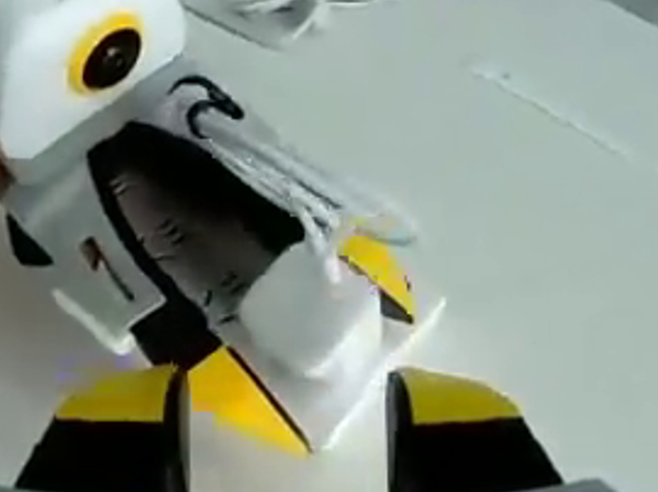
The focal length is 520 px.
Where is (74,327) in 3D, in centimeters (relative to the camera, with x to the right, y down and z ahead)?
(-11.5, 4.2, 21.6)

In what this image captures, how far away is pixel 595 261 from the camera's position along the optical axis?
298 mm

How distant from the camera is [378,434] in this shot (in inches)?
8.16

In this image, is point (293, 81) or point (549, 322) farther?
point (293, 81)

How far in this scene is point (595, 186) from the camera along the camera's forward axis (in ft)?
1.17

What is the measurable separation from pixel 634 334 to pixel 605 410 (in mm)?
60

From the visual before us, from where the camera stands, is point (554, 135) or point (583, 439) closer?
point (583, 439)

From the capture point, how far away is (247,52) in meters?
0.42

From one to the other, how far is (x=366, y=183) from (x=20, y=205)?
8.34 inches

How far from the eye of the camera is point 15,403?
0.602ft

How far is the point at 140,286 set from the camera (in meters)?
0.16

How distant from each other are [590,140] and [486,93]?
0.10m

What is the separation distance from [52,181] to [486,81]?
40.3 cm

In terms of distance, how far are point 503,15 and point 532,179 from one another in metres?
0.37

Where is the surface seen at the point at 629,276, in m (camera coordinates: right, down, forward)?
(0.193, 0.027, 0.292)

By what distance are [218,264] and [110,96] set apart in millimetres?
92

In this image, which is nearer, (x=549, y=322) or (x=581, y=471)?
(x=581, y=471)

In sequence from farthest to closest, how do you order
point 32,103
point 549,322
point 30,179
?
point 549,322, point 30,179, point 32,103

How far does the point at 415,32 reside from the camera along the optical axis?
512 millimetres

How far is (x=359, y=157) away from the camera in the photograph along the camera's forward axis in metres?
0.34

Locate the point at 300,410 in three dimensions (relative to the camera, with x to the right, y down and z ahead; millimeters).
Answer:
(-8, 55, 164)

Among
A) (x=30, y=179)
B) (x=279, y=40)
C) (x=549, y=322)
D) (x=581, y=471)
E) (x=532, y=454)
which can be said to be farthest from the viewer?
(x=279, y=40)

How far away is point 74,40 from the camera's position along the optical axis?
118 mm
